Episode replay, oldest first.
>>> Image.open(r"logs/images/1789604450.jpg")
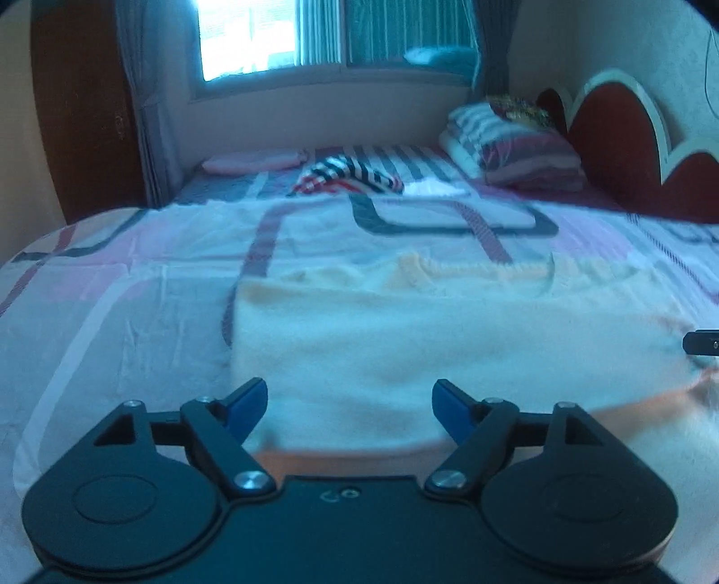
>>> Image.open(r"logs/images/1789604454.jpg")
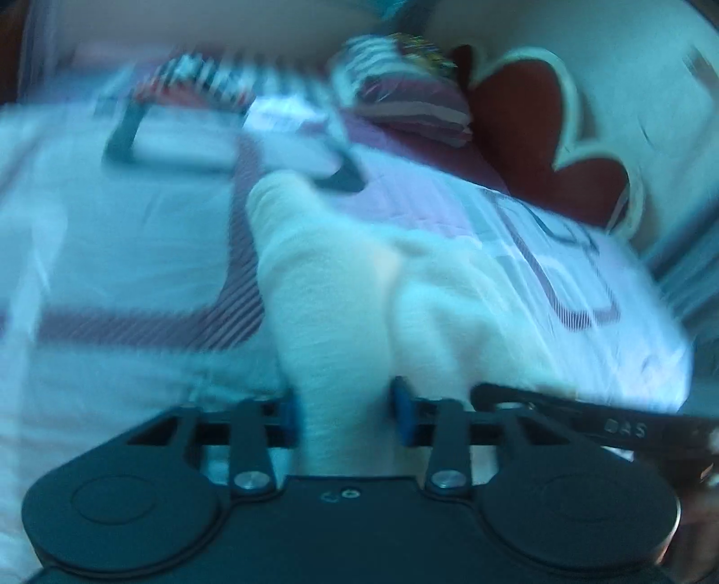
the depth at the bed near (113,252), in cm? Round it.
16 cm
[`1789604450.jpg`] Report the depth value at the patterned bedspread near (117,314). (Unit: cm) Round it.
23 cm
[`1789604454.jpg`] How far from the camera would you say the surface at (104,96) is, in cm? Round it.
68 cm
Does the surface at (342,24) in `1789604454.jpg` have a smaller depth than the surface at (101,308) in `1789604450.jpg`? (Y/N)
N
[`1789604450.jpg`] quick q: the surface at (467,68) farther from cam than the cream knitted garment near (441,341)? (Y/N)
Y
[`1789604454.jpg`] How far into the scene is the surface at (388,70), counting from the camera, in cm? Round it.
102 cm
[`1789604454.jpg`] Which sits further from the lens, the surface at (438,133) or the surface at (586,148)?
the surface at (438,133)
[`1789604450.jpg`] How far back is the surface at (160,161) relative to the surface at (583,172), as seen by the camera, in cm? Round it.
39 cm
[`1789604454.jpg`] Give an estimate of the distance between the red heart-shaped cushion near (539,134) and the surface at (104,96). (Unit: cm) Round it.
155 cm
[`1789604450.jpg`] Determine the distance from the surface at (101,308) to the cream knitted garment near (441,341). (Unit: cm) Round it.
29 cm
